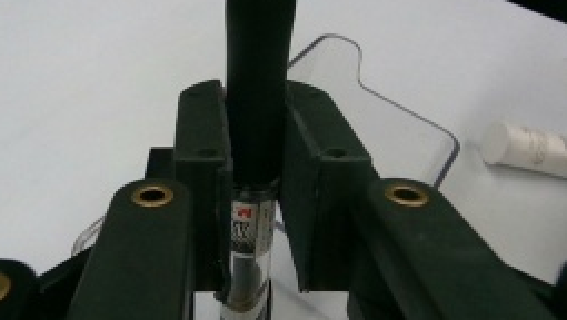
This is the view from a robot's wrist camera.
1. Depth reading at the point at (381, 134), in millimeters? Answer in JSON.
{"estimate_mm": 193}
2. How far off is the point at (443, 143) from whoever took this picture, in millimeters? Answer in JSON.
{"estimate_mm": 183}
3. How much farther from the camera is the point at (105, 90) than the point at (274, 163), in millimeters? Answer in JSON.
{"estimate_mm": 185}
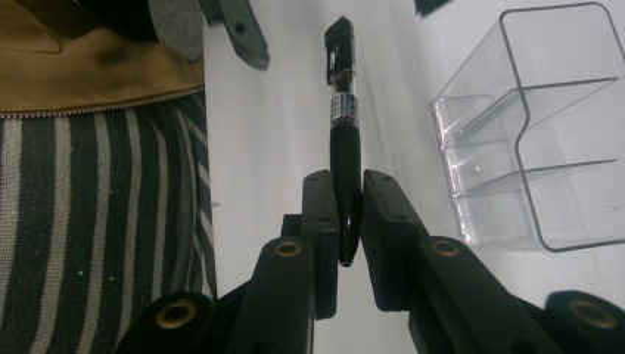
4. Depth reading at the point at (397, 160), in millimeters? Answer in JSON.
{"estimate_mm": 257}
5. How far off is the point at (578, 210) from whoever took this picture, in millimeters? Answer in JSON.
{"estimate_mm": 254}
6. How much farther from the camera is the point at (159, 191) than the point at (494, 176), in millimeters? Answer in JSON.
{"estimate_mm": 65}
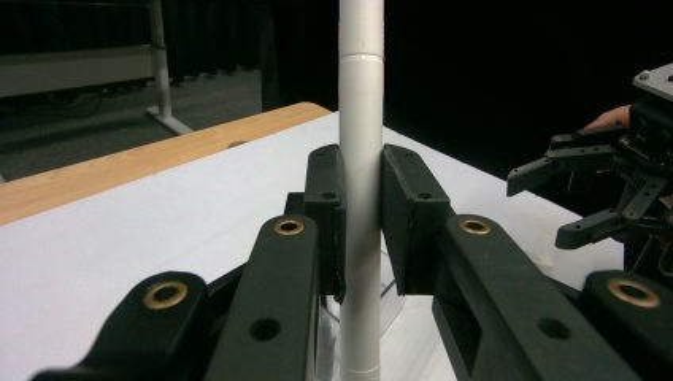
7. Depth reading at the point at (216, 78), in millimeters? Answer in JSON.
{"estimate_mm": 2588}
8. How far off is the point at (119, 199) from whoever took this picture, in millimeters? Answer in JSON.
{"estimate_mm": 372}
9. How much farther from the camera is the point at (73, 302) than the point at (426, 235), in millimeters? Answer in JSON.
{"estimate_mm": 192}
